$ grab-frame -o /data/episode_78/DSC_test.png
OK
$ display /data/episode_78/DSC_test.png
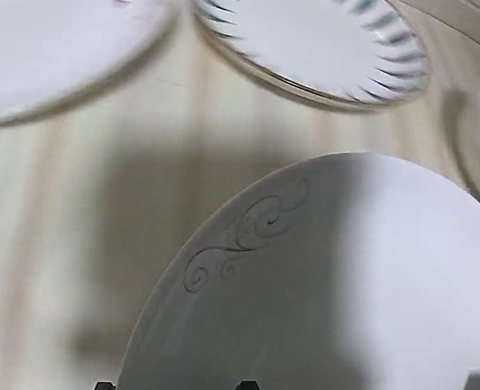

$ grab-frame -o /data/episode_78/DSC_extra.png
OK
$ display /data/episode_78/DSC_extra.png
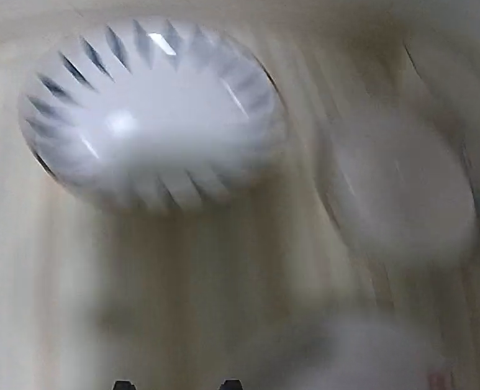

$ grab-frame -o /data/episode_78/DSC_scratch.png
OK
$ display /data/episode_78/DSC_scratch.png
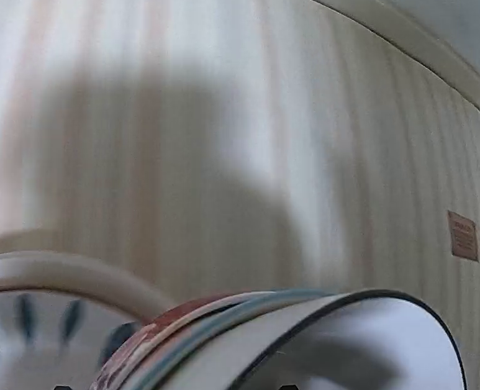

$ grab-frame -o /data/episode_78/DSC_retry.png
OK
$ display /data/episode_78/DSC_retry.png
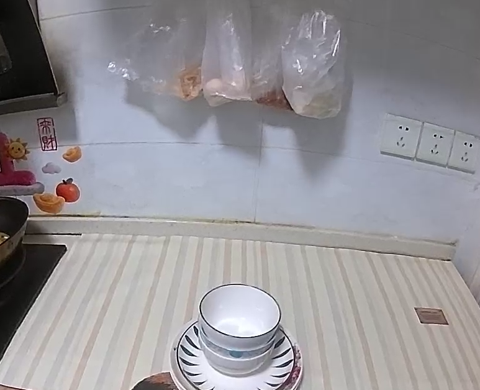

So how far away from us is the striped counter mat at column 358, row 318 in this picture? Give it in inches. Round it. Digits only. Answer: 27
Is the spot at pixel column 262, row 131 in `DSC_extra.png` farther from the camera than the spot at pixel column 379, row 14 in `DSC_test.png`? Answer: No.
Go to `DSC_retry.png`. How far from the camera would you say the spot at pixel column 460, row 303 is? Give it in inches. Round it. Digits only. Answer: 30
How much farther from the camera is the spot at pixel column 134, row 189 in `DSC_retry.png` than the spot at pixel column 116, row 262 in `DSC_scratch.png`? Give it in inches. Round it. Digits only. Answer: 26
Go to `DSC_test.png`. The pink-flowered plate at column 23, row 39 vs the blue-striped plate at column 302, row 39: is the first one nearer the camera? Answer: Yes.
